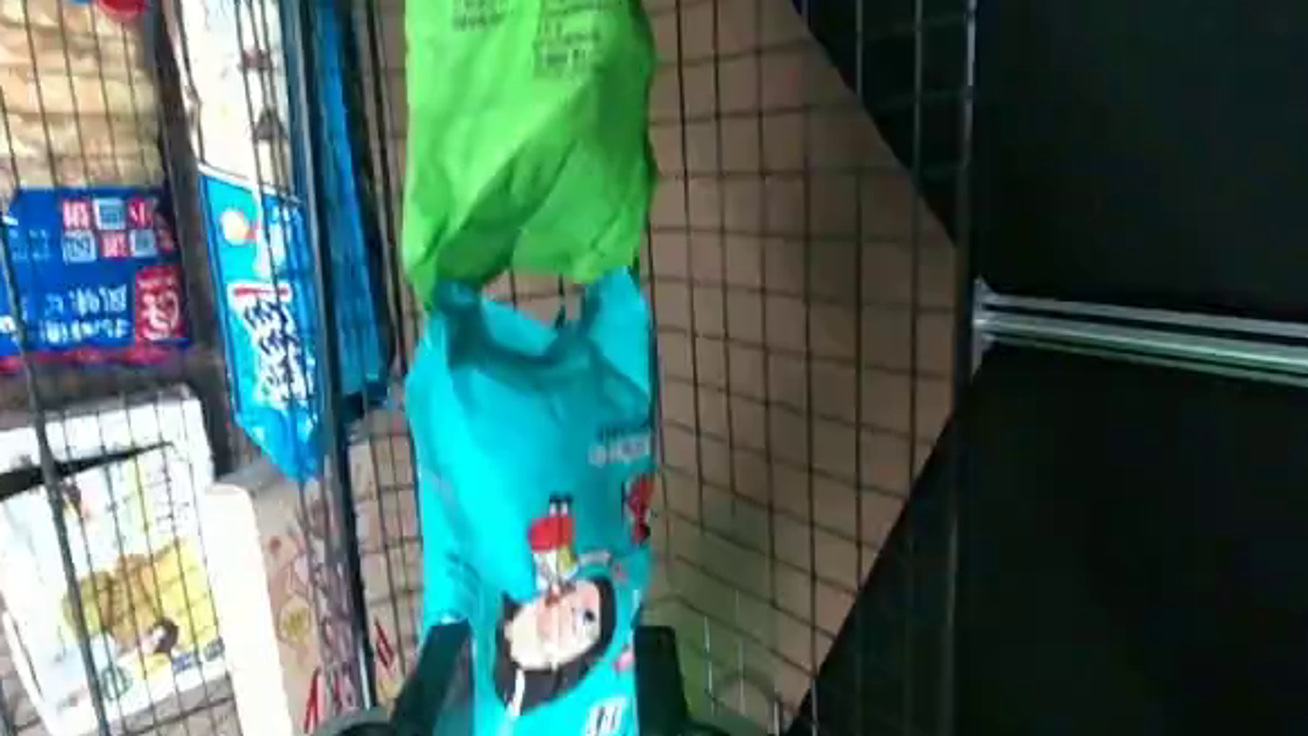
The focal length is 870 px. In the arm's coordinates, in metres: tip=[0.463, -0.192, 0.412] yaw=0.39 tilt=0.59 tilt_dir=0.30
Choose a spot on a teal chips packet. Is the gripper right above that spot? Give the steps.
Teal chips packet: pixel (536, 559)
Where the gripper would land: (516, 630)
Error right in the image ≈ 0.004 m
Error up in the image ≈ 0.015 m
Image right, in the arm's axes = (cos(yaw), sin(yaw)) = (cos(0.39), sin(0.39)) = (0.925, 0.380)
Image up, in the arm's axes = (-sin(yaw), cos(yaw)) = (-0.380, 0.925)
Move = error right · image right + error up · image up = 0.004 · (0.925, 0.380) + 0.015 · (-0.380, 0.925) = (-0.002, 0.015) m
Target = tip + move = (0.463, -0.192) + (-0.002, 0.015) = (0.461, -0.177) m
Distance to move = √((-0.002)² + 0.015²) = 0.015 m
Lined up (within 0.02 m)? 0.015 < 0.02, so yes
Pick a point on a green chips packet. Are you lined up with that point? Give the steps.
Green chips packet: pixel (527, 41)
Where the gripper would land: (516, 630)
Error right in the image ≈ 0.009 m
Error up in the image ≈ 0.111 m
Image right, in the arm's axes = (cos(yaw), sin(yaw)) = (cos(0.39), sin(0.39)) = (0.925, 0.380)
Image up, in the arm's axes = (-sin(yaw), cos(yaw)) = (-0.380, 0.925)
Move = error right · image right + error up · image up = 0.009 · (0.925, 0.380) + 0.111 · (-0.380, 0.925) = (-0.034, 0.106) m
Target = tip + move = (0.463, -0.192) + (-0.034, 0.106) = (0.429, -0.086) m
Distance to move = √((-0.034)² + 0.106²) = 0.111 m
Lined up (within 0.02 m)? 0.111 ≥ 0.02, so no
